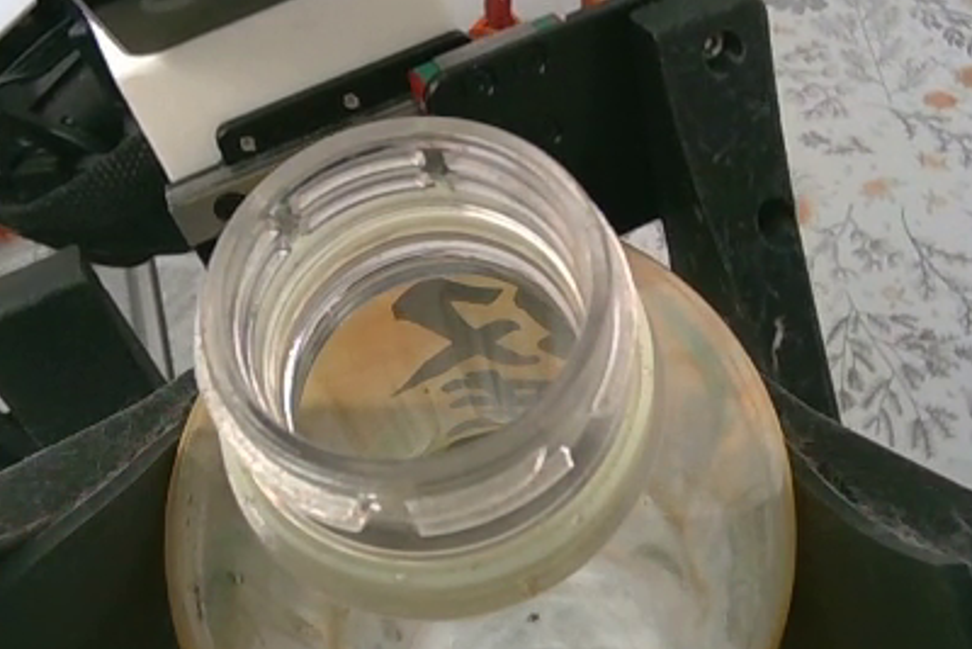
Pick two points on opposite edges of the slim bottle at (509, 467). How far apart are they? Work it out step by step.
True span ~ 6.2 cm
Edges: (178, 467), (786, 467)
Span in the image = 786 - 178 = 608 px
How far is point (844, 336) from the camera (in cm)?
58.0
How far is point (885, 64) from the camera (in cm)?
74.8
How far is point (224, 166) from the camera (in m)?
0.172
